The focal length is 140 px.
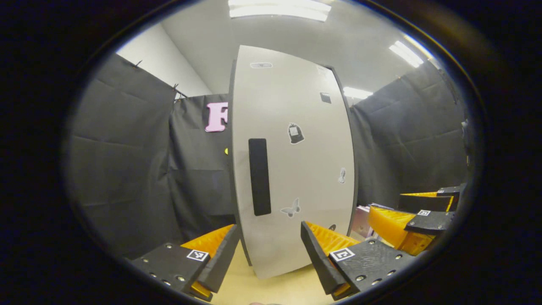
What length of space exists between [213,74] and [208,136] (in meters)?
2.149

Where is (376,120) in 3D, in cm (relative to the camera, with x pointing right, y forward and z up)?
(109.0, 102.9, 39.5)

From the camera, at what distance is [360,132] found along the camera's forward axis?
42.54 inches

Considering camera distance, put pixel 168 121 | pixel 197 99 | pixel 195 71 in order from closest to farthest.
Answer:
pixel 168 121
pixel 197 99
pixel 195 71

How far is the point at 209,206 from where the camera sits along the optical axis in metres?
0.924

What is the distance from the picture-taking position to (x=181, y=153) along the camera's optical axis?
0.947m

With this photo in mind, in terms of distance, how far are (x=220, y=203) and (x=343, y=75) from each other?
3.218 m

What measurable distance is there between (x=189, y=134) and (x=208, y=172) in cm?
41.6

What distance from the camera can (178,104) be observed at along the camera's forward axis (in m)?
1.042

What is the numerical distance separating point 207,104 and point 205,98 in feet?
0.301

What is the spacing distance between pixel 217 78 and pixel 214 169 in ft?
8.187

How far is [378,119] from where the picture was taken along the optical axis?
99.8cm

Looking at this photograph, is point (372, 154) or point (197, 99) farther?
point (197, 99)

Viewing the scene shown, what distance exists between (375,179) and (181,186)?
1621mm

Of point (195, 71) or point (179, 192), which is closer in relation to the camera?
point (179, 192)

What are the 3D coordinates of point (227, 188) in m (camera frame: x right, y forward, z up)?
(-0.330, 0.989, -0.307)

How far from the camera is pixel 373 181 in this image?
0.884 m

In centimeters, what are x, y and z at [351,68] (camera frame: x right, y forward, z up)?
(162.7, 179.6, 192.5)

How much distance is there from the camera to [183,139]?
981 millimetres

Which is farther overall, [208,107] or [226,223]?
[208,107]

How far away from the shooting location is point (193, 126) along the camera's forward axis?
1.049 m

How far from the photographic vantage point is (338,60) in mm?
1657

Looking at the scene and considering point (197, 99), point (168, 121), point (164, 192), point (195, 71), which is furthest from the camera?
point (195, 71)
